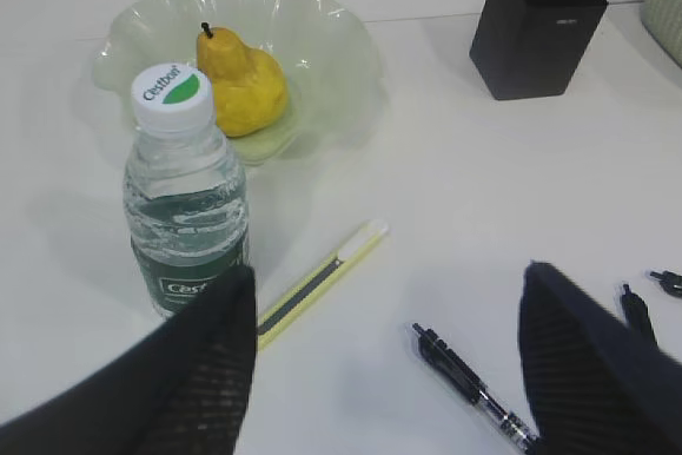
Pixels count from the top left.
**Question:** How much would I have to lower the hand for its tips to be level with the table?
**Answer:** About 24.0 cm

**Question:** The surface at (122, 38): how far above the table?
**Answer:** About 5.1 cm

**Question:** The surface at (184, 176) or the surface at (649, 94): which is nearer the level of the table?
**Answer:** The surface at (649, 94)

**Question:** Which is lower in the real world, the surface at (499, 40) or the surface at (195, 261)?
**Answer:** The surface at (499, 40)

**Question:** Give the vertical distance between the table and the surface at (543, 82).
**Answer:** About 2.0 cm

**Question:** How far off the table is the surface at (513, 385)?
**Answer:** About 0.0 cm

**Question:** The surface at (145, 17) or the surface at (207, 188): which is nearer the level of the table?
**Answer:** The surface at (145, 17)

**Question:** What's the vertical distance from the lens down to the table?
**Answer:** About 35.0 cm

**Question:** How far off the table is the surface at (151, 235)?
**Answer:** About 10.3 cm

